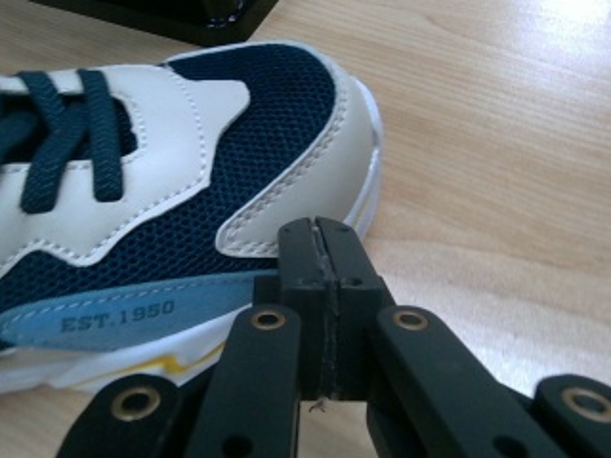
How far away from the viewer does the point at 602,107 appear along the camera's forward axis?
157mm

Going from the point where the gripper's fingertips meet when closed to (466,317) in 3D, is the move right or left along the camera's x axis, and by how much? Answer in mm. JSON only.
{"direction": "right", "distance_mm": 47}

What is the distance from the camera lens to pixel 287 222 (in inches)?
3.97

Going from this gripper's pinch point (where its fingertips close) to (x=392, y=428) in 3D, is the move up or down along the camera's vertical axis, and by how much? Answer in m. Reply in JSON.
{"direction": "down", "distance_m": 0.024}

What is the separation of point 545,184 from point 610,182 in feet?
0.064

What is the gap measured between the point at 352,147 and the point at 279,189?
0.033 m

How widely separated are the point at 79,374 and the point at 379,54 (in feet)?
0.543

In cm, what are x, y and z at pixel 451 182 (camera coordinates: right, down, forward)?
(5.1, -1.6, 14.8)

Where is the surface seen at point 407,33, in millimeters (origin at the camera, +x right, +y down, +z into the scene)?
(45, -86, 184)

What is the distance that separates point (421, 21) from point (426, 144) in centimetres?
6.8

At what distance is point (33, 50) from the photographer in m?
0.209

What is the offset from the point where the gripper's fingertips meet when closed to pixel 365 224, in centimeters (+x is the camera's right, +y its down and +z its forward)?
(1.8, -1.0, 2.5)

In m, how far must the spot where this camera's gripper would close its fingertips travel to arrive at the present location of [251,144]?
0.037

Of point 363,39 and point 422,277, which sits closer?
point 422,277

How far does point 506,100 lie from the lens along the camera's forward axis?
0.162 meters

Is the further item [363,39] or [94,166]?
[363,39]

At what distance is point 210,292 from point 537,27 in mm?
172

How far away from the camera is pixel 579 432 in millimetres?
52

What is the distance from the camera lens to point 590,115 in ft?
0.510

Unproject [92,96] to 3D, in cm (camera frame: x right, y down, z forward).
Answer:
(-5.8, -3.6, 10.9)

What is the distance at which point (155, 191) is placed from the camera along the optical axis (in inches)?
4.17

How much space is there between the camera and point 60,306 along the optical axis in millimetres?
98

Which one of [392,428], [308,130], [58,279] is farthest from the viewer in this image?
[308,130]

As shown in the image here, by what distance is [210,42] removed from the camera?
0.190 m

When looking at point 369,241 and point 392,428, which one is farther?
point 369,241

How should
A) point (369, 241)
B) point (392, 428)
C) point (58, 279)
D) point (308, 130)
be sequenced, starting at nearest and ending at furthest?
1. point (392, 428)
2. point (58, 279)
3. point (308, 130)
4. point (369, 241)

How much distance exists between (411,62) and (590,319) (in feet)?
0.380
